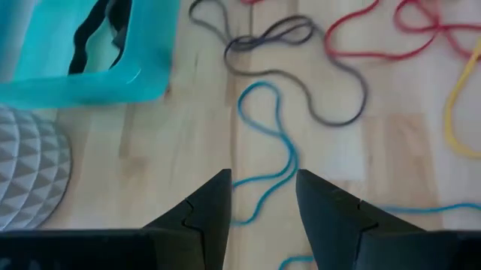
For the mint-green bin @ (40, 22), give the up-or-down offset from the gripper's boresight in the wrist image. Up: 9 cm.
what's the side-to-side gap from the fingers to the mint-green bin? Left: 29 cm.
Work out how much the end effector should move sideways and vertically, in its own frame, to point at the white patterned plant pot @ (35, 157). Left: 19 cm, down: 3 cm.
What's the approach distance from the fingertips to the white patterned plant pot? 10 cm.
